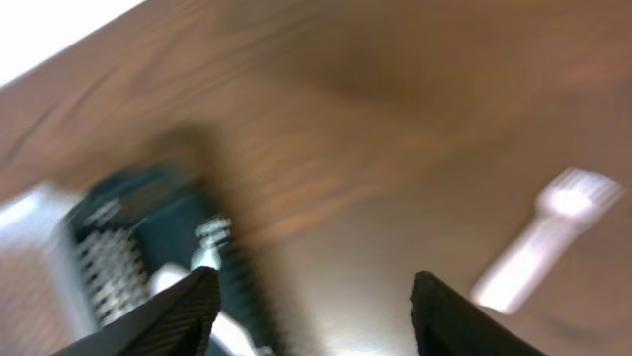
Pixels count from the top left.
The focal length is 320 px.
How much approach distance remains between the fingertips and the white plastic fork at column 580, row 194, in millimeters?
201 mm
Should the end effector go left or right so it's aligned with the white plastic fork at column 580, row 194?
right
